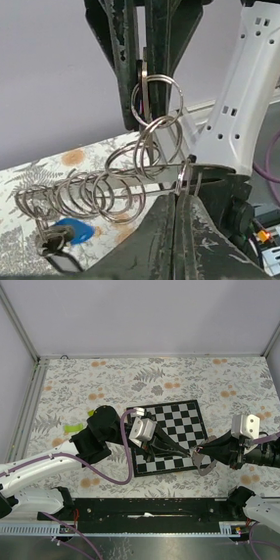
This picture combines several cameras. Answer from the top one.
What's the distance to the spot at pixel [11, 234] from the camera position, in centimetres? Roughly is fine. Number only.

64

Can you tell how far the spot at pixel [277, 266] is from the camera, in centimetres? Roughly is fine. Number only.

50

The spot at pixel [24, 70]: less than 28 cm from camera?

No

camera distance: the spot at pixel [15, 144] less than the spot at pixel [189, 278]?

No

